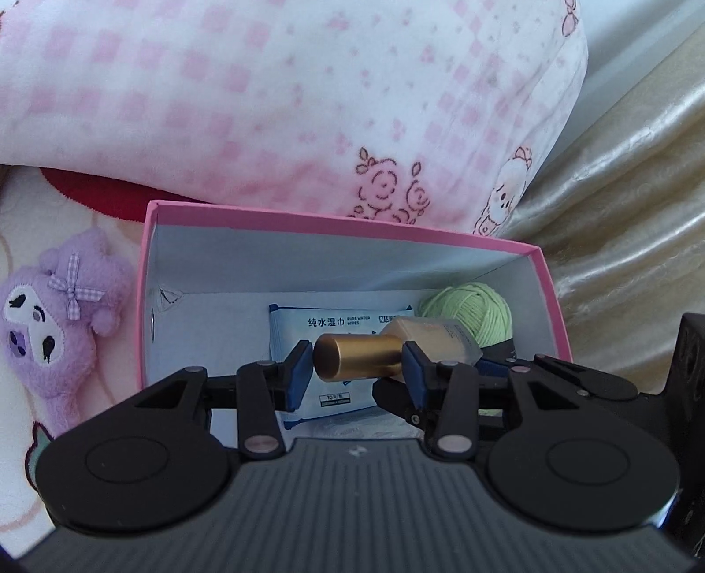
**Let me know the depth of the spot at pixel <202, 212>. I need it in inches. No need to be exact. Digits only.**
5

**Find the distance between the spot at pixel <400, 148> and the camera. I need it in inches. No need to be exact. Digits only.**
9

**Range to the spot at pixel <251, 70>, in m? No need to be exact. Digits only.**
0.15

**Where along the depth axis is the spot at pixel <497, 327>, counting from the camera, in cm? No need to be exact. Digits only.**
24

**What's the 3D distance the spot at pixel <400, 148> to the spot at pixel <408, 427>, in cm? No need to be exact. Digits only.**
21

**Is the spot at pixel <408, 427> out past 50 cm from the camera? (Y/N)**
N

